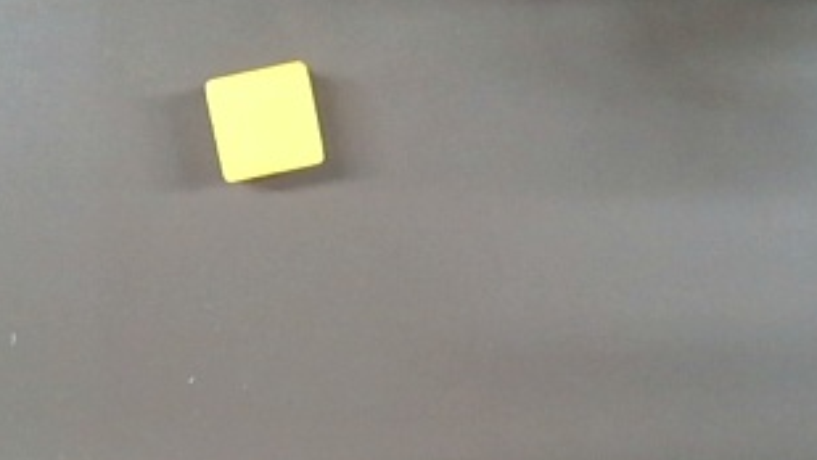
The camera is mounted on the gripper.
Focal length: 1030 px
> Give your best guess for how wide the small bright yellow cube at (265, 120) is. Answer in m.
Approximately 0.048 m.
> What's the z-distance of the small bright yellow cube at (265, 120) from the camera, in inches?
19.1 in, roughly.
